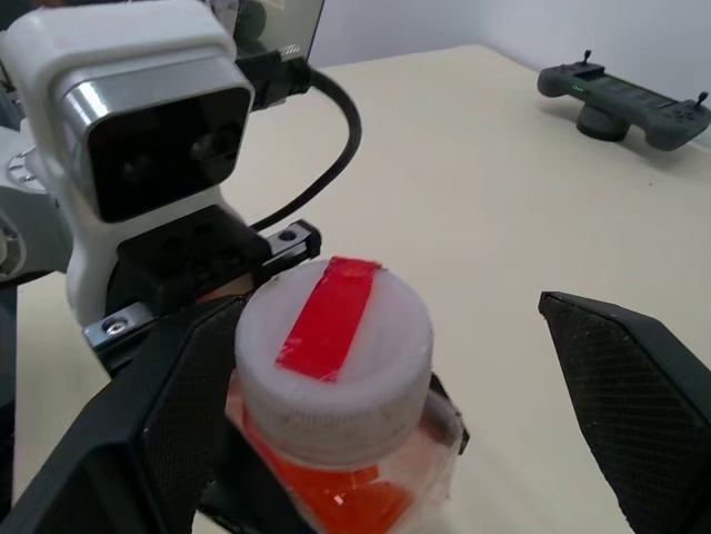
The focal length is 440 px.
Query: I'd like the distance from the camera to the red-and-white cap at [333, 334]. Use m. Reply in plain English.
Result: It's about 0.089 m away.
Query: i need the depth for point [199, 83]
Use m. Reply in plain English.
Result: It's about 0.099 m away.
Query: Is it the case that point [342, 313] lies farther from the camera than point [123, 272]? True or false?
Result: False
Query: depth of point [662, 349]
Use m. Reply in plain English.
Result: Depth: 0.070 m.
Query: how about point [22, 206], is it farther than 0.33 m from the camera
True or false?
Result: False
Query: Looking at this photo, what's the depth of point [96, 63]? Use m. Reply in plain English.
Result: Somewhere near 0.090 m.
